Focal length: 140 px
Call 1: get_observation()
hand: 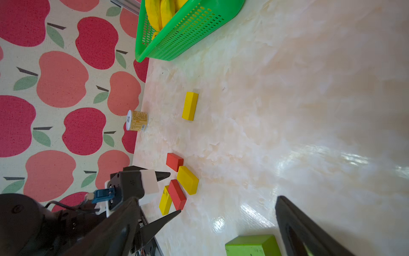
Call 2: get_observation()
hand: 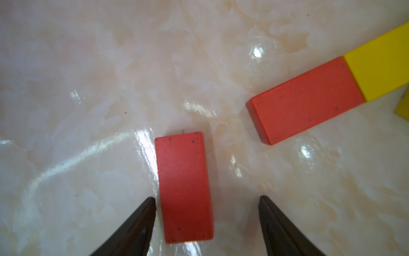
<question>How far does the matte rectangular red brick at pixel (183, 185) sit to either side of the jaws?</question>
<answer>0.013 m to the left.</answer>
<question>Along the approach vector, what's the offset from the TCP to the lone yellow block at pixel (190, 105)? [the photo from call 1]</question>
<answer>Looks like 0.250 m.</answer>
